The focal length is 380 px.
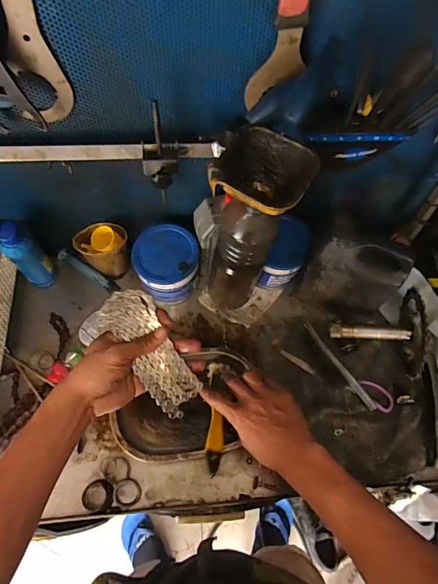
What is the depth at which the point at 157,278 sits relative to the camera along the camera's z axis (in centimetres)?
58.4

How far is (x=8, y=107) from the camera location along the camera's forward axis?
16.44 inches

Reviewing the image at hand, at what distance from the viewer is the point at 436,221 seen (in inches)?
23.79

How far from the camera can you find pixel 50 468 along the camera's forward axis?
385mm

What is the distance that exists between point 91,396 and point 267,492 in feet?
0.953

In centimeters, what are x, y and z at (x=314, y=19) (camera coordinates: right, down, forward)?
(9.0, -25.9, 36.2)

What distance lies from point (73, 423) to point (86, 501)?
0.578ft

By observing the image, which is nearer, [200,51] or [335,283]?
[200,51]

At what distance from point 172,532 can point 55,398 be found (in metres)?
1.039

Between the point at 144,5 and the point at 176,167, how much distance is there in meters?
0.162

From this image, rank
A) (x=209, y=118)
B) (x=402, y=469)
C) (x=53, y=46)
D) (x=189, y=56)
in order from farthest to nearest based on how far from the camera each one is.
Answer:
(x=402, y=469) → (x=209, y=118) → (x=189, y=56) → (x=53, y=46)

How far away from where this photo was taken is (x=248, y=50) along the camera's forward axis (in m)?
0.408

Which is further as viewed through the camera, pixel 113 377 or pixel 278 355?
pixel 278 355

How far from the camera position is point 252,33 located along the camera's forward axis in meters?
0.396

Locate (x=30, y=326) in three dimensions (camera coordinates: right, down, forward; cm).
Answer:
(-32.1, 5.9, 64.7)

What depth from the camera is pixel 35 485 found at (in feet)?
1.213

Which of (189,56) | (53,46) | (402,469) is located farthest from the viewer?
(402,469)

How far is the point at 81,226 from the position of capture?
0.625m

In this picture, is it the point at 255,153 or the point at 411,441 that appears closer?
the point at 255,153

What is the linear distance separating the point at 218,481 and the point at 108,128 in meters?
0.496

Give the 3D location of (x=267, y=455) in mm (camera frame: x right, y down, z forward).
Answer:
(59, 199, 464)

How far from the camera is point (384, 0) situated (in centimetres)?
35.5

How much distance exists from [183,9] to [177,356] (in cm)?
37.4
